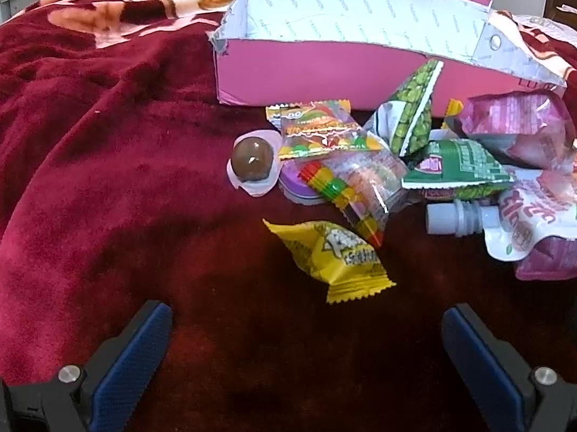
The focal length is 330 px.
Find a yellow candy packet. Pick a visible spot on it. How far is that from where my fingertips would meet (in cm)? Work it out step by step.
Where the fingertips would meet: pixel (304, 295), depth ≈ 13.1 cm
Yellow candy packet: pixel (341, 260), depth ≈ 10.8 cm
Forward = object depth − fingertip depth = 10.8 − 13.1 = -2.3 cm
Right of the fingertips ≈ 1.2 cm
Down from the fingertips ≈ -1.8 cm
Distance = √(forward² + right² + down²) = √((-2.3)² + 1.2² + (-1.8)²) = 3.2 cm
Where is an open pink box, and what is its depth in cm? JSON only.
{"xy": [319, 71], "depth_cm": 18.9}
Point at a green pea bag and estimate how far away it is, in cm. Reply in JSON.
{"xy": [413, 108], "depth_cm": 14.9}
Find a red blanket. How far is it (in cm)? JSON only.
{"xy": [106, 167], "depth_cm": 15.6}
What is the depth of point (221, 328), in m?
0.10
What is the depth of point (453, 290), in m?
0.12
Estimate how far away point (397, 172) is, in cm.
14.8
